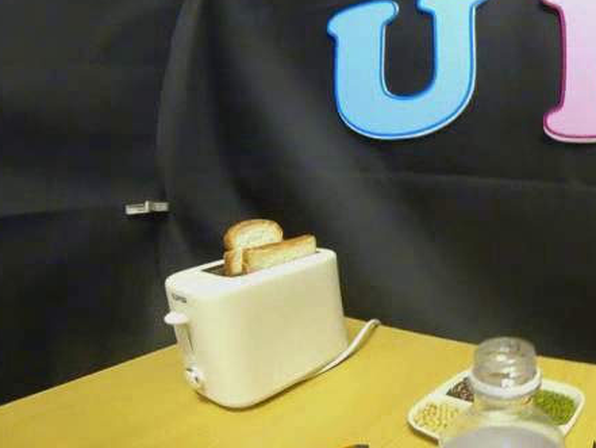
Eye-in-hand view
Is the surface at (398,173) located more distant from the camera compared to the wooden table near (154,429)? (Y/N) Y
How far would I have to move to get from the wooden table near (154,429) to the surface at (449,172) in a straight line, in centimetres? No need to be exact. 58 centimetres
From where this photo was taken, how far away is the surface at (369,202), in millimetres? 762 millimetres
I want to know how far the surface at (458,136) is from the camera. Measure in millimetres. 629 millimetres
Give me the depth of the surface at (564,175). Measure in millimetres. 517 millimetres
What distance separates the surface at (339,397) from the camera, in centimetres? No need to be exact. 47 centimetres
